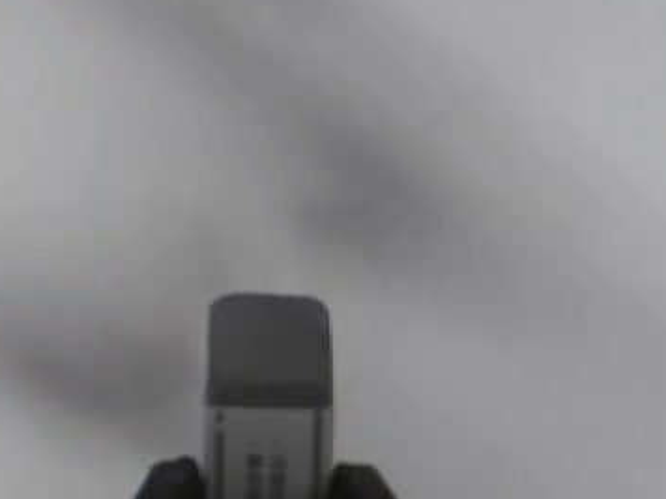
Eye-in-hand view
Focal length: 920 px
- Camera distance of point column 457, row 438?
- 0.198 m, roughly.
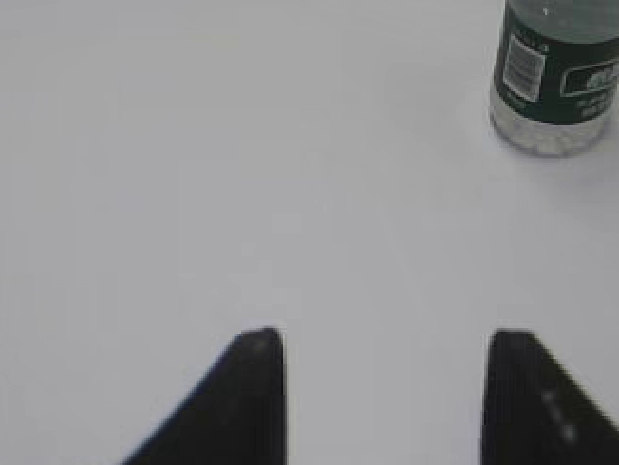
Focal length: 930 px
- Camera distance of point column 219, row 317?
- 0.404 m, roughly.
